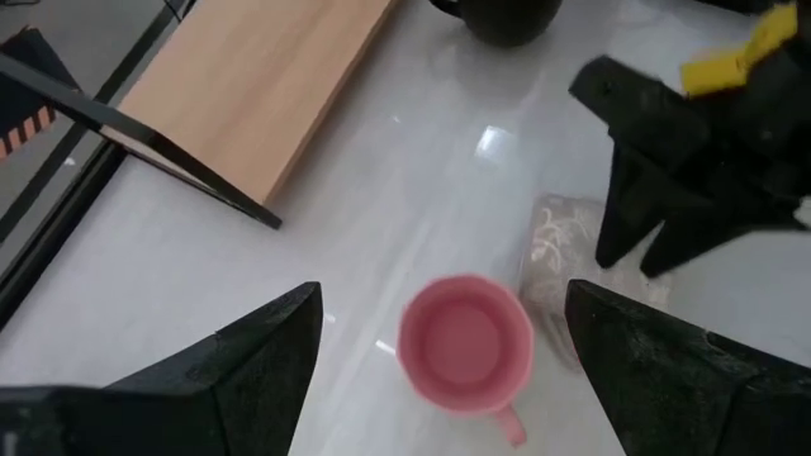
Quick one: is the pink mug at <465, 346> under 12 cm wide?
Yep
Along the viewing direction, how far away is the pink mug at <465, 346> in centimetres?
30.9 cm
